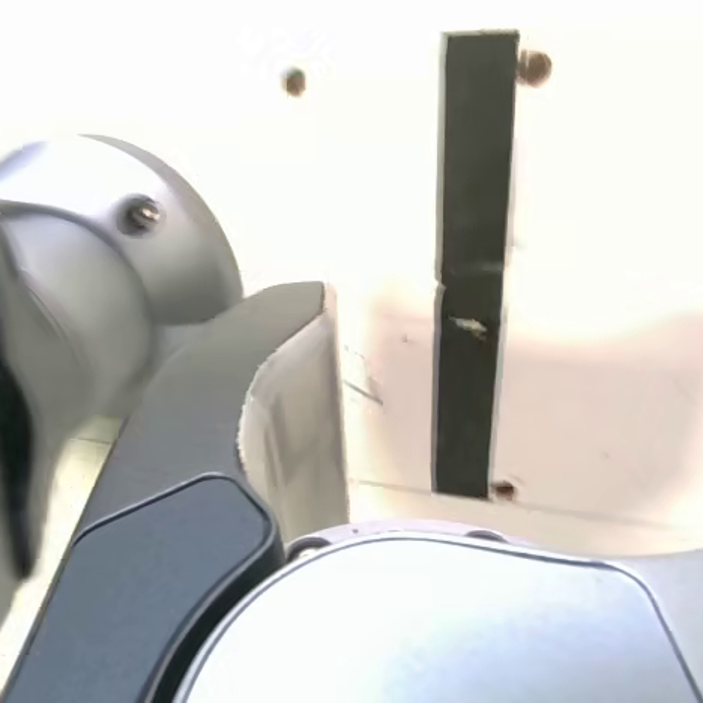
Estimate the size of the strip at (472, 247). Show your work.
Real size: about 14.9 cm
Endpoints: (462, 495), (481, 32)
Apparent size = sqrt((481 - 462)^2 + (495 - 32)^2) = 463 px
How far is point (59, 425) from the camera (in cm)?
15.4
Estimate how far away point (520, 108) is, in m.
0.152
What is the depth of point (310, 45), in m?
0.159
